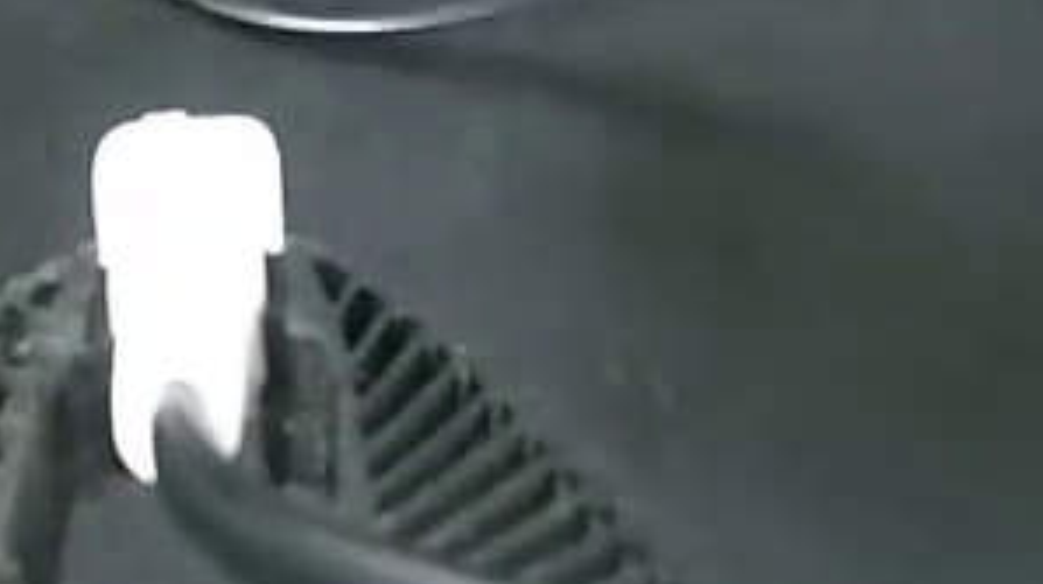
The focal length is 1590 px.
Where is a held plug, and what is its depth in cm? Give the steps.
Location: (180, 218)
Opposite edges: (108, 298), (268, 289)
Apparent size = sqrt((268 - 108)**2 + (298 - 289)**2) = 160 px
Real size ~ 1.3 cm
Distance from the camera = focal length * real size / apparent size = 1590 * 1.3 / 160 = 12.9 cm
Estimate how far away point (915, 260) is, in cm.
22.0
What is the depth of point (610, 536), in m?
0.096
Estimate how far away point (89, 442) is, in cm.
11.5
